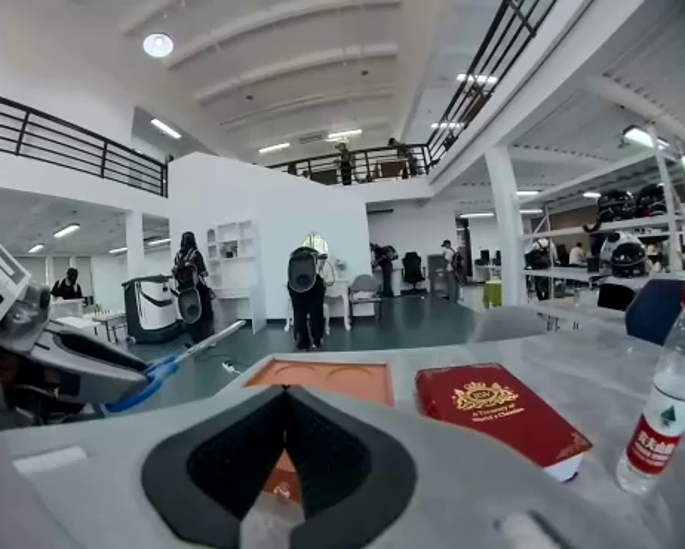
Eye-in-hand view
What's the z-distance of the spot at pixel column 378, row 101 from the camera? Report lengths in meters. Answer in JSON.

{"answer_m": 4.99}

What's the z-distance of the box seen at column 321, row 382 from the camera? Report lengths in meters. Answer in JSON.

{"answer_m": 0.37}

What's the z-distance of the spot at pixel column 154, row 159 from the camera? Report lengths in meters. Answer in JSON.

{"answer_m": 3.31}

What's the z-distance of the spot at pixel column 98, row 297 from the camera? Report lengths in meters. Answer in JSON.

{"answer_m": 3.49}

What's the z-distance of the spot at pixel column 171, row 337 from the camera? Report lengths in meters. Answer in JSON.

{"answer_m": 2.76}

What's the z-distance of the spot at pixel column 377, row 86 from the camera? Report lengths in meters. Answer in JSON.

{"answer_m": 4.60}

